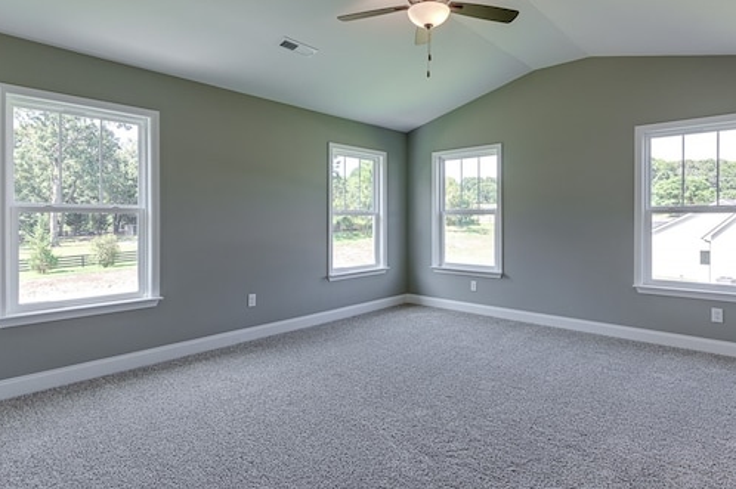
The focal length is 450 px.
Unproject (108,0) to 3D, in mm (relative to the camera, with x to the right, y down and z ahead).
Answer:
(-1613, -1524, 2777)

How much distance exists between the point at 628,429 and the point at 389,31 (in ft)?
10.8

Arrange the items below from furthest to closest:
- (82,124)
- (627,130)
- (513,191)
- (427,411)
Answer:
(513,191), (627,130), (82,124), (427,411)

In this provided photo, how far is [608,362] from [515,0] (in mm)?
3006

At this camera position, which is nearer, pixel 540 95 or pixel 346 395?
pixel 346 395

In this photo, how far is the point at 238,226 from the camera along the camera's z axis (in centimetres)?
443

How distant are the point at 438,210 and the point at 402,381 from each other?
9.86 ft

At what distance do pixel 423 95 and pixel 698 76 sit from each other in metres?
2.63

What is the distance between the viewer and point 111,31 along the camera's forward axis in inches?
122

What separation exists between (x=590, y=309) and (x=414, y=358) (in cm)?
208

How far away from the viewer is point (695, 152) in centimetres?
400

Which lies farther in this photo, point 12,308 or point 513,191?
point 513,191

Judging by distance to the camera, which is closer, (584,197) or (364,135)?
(584,197)

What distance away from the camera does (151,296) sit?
12.7ft

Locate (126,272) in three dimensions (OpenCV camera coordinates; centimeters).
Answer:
(-198, 22, 379)

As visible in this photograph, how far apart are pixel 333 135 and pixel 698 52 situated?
12.0 feet

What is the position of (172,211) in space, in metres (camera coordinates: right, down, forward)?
(-1.68, -0.29, 3.93)

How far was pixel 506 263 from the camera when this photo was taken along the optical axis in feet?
17.4

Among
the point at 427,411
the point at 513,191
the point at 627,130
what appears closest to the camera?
the point at 427,411

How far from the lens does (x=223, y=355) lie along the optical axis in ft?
13.5

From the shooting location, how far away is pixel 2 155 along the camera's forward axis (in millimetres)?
3063

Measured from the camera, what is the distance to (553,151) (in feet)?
15.9

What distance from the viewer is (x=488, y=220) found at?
5.51 metres
